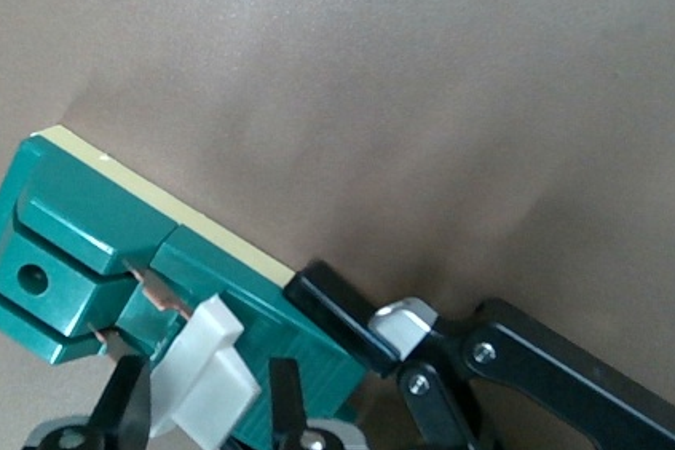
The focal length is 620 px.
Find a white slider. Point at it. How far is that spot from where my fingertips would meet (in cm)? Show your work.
Where the fingertips would meet: at (213, 396), depth: about 16.4 cm
White slider: at (203, 369), depth: about 15.4 cm
Forward = object depth - fingertip depth = 15.4 - 16.4 = -1.0 cm
Right of the fingertips: about -0.2 cm
Down from the fingertips: about -1.0 cm
Total distance = sqrt(forward^2 + right^2 + down^2) = sqrt((-1.0)^2 + (-0.2)^2 + (-1.0)^2) = 1.4 cm
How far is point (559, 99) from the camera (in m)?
0.170
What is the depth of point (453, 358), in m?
0.159
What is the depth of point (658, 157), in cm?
16.9
